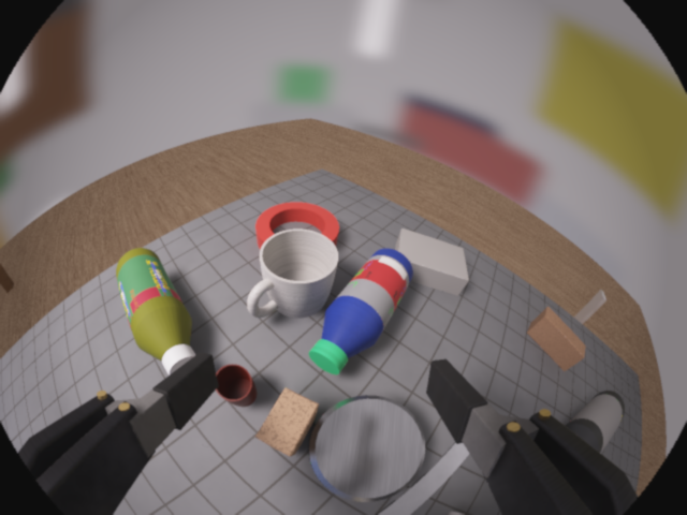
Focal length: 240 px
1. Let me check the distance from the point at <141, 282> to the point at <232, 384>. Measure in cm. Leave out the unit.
12.3
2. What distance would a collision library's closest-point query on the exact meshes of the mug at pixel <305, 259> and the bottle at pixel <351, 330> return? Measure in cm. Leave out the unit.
1.0
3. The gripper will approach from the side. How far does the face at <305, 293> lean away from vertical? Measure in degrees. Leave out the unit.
1
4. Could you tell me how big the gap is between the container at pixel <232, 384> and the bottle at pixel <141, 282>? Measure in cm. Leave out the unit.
2.3
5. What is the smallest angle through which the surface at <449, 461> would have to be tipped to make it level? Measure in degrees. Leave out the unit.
1
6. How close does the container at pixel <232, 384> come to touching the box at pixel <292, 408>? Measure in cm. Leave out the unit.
2.8
